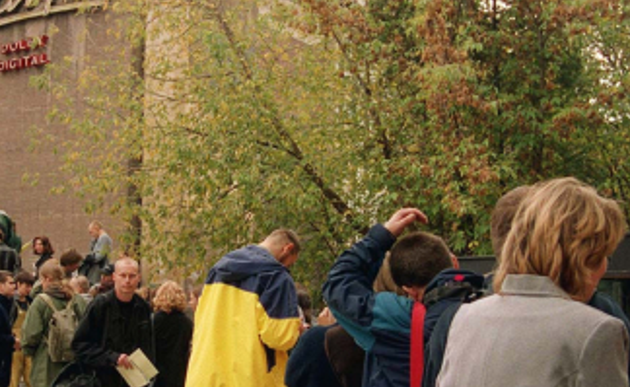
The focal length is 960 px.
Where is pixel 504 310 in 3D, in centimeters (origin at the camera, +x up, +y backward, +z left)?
(-31, -252, -49)

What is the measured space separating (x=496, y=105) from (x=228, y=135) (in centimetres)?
329

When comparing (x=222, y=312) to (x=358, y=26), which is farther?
(x=358, y=26)

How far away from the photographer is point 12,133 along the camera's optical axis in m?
20.8

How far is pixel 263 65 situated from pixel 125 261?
19.6 ft

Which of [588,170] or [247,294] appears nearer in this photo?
[247,294]

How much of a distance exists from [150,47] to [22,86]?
800 cm

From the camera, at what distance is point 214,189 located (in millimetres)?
12228

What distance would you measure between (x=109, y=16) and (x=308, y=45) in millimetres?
7263

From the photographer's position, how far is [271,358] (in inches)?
216

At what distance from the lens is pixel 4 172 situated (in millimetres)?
20738

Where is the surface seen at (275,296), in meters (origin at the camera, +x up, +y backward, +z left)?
(-0.59, -5.46, 0.23)

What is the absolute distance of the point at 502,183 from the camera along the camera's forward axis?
1118 centimetres

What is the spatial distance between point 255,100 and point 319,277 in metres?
2.57

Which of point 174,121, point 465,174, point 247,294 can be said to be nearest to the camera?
point 247,294

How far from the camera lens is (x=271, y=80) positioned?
40.4ft

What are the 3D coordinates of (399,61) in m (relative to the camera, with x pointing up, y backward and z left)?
(1.60, -11.90, -1.01)

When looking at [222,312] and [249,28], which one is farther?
[249,28]

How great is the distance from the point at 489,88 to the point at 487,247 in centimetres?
185

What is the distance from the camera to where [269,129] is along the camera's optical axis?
12.1 metres

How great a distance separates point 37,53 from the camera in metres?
20.4

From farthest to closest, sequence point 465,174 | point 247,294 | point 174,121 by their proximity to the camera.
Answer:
point 174,121 > point 465,174 > point 247,294

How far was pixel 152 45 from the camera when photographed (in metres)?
13.9
